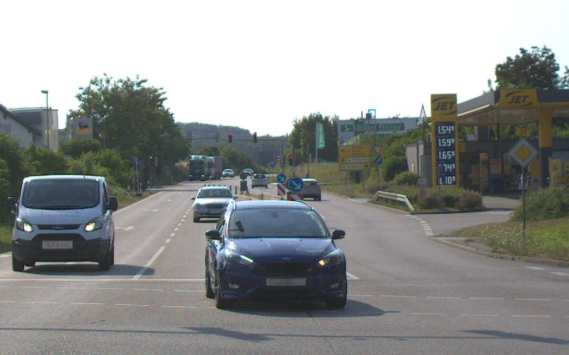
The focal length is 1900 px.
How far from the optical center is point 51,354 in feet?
60.9

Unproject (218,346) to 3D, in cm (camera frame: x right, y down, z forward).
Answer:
(-68, 174, 1955)

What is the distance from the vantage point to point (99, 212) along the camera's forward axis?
125 ft

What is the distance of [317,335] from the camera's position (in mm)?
21209

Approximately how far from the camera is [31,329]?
21.6 metres

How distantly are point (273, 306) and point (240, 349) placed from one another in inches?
287

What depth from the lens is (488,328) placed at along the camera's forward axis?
2193 centimetres

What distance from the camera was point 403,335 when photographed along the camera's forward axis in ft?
69.6

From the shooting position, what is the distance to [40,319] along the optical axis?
23.4 metres

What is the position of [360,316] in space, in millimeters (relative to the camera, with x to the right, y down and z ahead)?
(986, 1773, 24444)

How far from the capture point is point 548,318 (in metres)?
23.8

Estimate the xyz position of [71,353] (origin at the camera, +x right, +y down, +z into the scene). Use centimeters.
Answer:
(-210, 172, 1857)

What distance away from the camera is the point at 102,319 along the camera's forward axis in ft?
76.4
